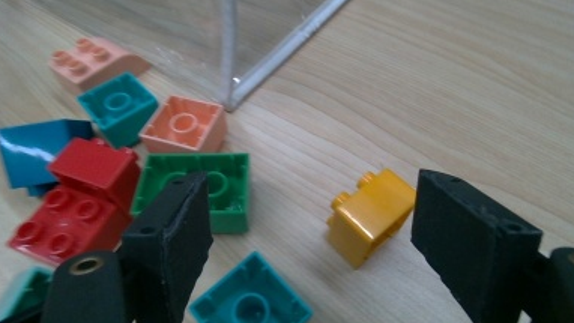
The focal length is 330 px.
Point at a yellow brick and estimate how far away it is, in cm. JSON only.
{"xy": [371, 215], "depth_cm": 12.6}
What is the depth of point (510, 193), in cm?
16.9
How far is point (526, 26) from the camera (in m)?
0.26
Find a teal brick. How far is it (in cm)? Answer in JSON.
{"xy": [251, 310], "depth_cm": 12.5}
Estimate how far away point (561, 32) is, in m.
0.25
